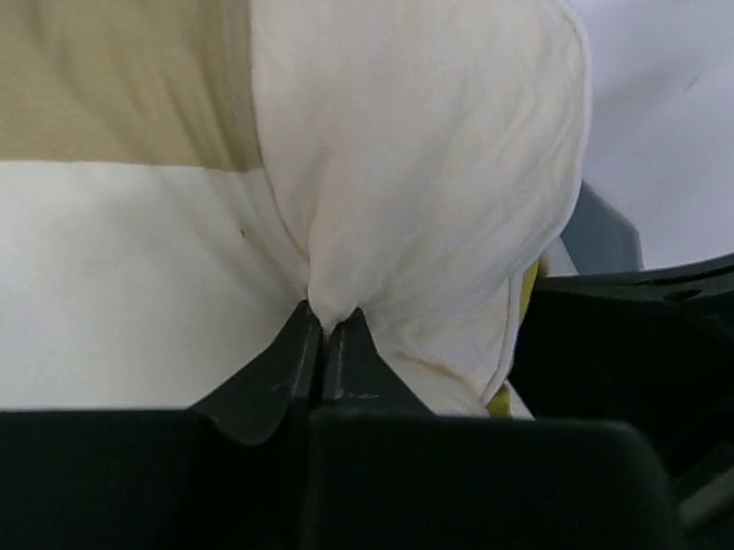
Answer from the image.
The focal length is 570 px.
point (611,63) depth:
0.29 meters
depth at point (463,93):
0.15 meters
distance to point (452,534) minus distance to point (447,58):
-0.12 meters
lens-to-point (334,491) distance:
0.03 meters
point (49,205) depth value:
0.19 meters
